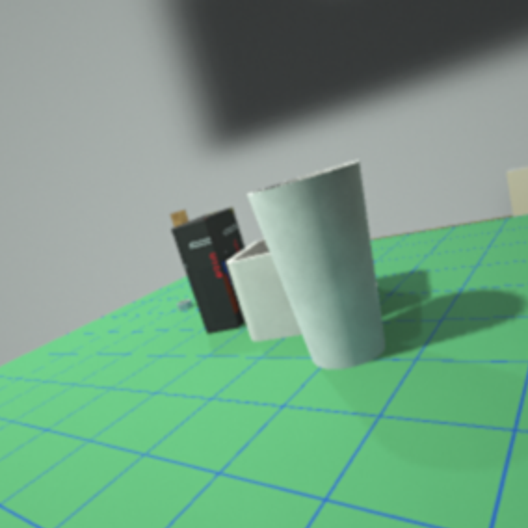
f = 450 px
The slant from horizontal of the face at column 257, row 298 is 90°.
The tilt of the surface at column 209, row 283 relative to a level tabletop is 90°.
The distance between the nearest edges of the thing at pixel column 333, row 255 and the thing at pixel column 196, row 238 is 102 millimeters.
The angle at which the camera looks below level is 10°.
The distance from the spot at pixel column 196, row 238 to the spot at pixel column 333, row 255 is 171 millimeters.
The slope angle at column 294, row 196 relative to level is 85°.
